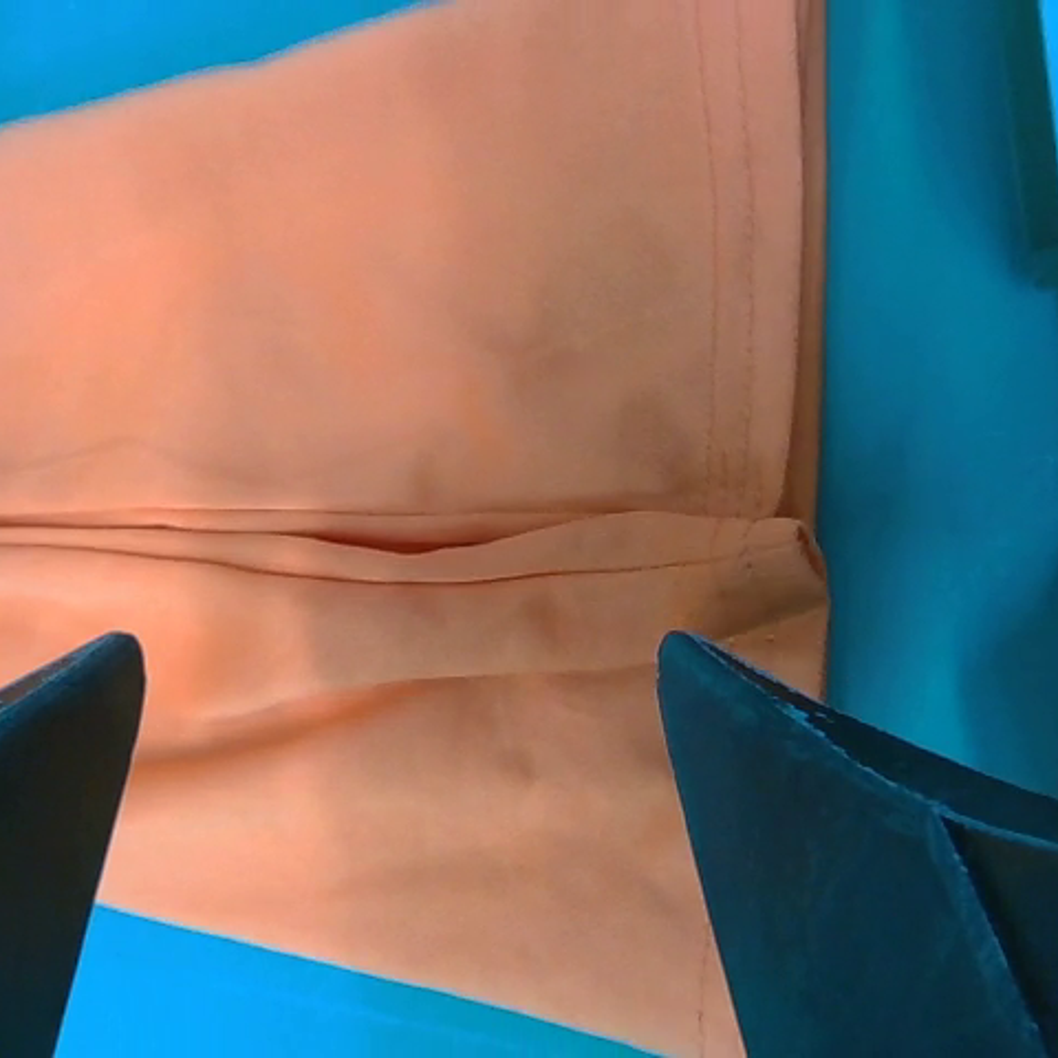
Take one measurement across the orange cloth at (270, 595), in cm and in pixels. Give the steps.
Physical size: about 21.5 cm
Edges: (270, 62), (270, 944)
Size in pixels = 944 - 62 = 882 px
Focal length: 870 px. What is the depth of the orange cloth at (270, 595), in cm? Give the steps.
Depth = focal length * physical size / size in pixels = 870 * 21.5 / 882 = 21.2 cm
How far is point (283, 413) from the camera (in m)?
0.204
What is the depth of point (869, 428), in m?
0.153
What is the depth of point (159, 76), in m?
0.211
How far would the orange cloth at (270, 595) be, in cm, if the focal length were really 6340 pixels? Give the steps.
Depth = focal length * physical size / size in pixels = 6340 * 21.5 / 882 = 154.5 cm
